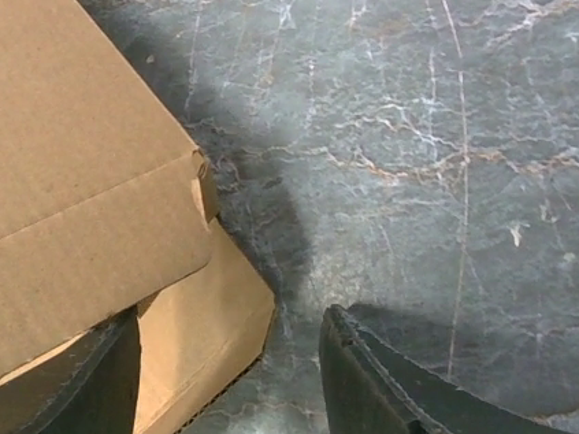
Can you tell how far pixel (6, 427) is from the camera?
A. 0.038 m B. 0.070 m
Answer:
B
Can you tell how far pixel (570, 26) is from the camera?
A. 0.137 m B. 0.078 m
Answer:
A
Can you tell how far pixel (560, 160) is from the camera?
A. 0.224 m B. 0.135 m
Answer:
B
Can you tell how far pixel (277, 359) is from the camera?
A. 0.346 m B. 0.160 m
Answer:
B
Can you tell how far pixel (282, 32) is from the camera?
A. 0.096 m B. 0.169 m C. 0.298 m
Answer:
B
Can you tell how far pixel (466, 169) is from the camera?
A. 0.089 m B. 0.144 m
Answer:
B
